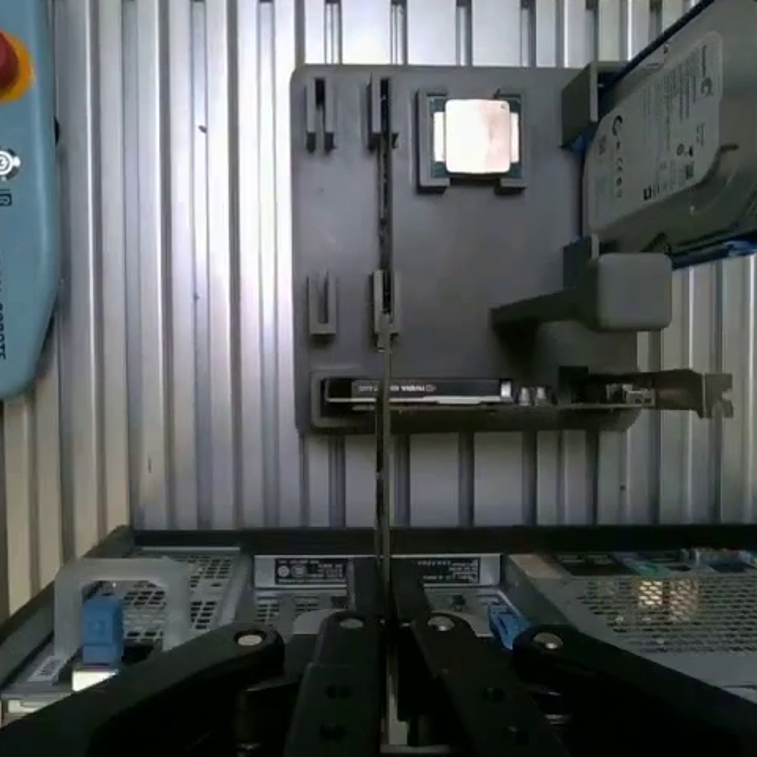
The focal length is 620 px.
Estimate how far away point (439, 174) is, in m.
0.354
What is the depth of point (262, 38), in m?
0.366
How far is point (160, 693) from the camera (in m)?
0.084
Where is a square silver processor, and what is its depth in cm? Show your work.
Position in the image: (478, 142)
Edges: (434, 137), (519, 137)
Span in the image = 519 - 434 = 85 px
Actual span ≈ 4.9 cm
Depth = focal length * actual span / span in the image = 620 * 4.9 / 85 = 35.7 cm
